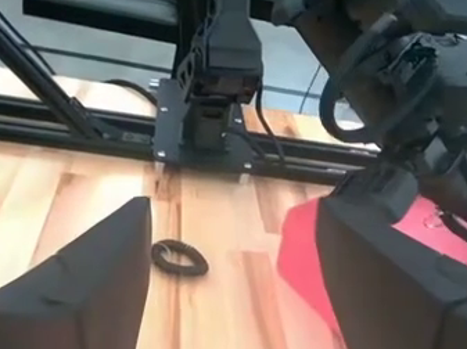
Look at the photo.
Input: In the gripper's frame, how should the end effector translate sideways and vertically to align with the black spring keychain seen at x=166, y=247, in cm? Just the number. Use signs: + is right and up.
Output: (-3.9, -19.9)
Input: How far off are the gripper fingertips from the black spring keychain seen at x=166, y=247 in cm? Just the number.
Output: 34.7
